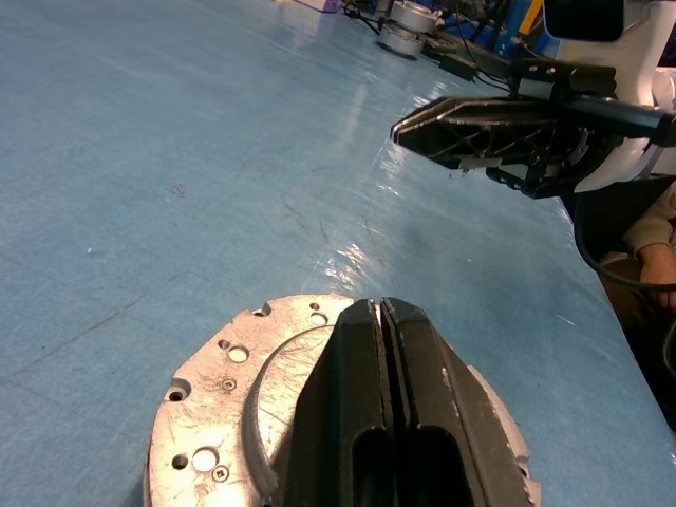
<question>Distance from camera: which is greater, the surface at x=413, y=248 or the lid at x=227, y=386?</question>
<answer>the surface at x=413, y=248</answer>
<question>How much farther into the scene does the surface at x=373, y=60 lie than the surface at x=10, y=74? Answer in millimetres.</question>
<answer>333 mm</answer>
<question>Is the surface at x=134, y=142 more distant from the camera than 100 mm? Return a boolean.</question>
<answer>true</answer>
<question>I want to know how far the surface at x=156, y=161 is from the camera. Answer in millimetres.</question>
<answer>227 mm</answer>
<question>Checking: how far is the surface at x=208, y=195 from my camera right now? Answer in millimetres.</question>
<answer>221 mm</answer>
